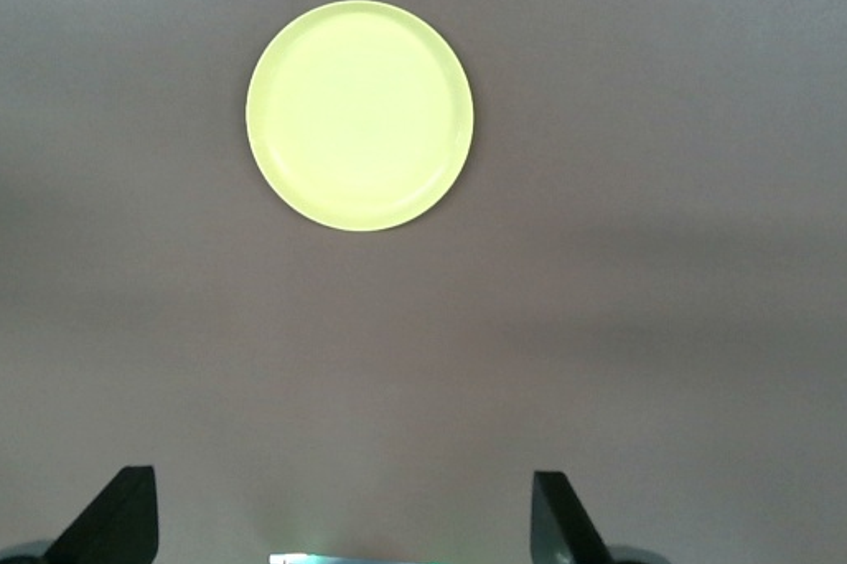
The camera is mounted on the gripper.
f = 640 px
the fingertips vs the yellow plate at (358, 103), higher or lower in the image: lower
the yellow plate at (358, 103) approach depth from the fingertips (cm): 38.3
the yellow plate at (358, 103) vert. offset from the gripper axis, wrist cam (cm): up by 14.2
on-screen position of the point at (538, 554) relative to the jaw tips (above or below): below
